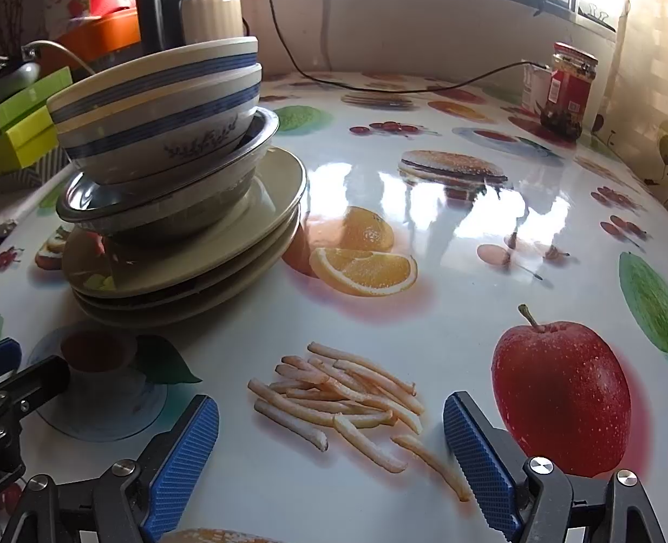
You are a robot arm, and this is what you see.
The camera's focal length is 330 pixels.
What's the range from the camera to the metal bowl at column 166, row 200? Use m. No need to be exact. 0.12 meters or so.
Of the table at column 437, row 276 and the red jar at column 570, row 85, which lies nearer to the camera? The table is the nearer one.
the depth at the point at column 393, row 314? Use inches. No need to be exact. Roughly 6 inches.
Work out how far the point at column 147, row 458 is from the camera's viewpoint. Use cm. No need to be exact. Looks like 7 centimeters.
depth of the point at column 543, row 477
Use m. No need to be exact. 0.06 meters from the camera.
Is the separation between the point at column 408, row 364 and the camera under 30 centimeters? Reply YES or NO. YES
